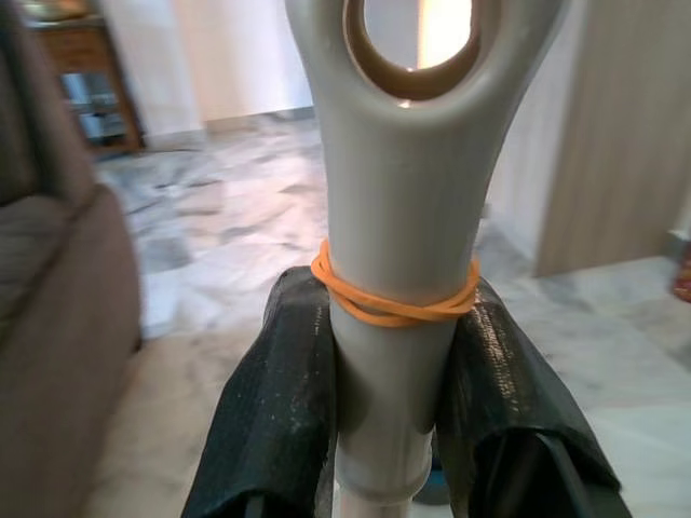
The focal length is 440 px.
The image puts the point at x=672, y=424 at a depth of 88.3 centimeters.
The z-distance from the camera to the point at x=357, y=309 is 6.2 centimeters.
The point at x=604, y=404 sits 93.2 centimeters from the camera.
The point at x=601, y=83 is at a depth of 100.7 centimeters.
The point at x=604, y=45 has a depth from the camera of 94.9 centimeters.
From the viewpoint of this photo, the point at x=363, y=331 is 6.4 centimeters away.
